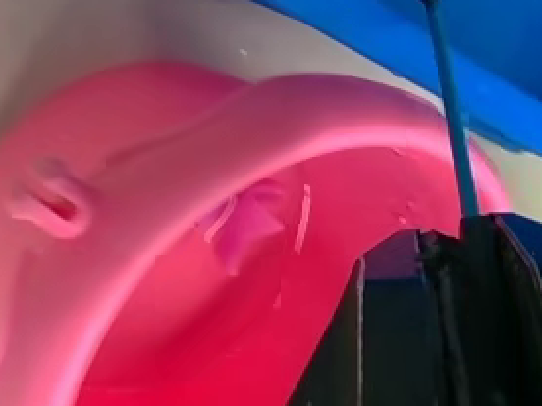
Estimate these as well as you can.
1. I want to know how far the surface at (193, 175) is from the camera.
~0.117 metres
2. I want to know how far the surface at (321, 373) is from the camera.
~0.065 metres
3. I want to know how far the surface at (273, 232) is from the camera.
~0.202 metres
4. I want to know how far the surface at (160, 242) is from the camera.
~0.112 metres
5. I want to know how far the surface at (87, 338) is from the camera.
~0.111 metres
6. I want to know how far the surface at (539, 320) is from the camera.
~0.063 metres
